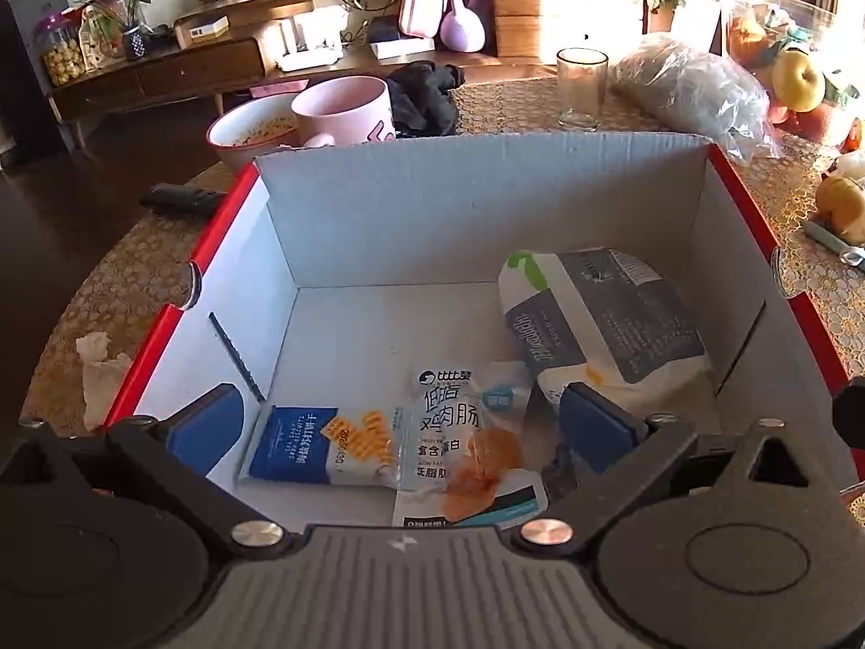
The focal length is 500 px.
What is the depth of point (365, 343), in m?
0.30
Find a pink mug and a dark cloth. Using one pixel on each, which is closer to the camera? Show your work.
Pink mug: pixel (354, 121), depth ~ 36.1 cm
Dark cloth: pixel (424, 109), depth ~ 47.9 cm
Comparison: 36.1 < 47.9
Answer: pink mug
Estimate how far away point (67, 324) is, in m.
0.36
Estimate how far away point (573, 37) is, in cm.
143.0
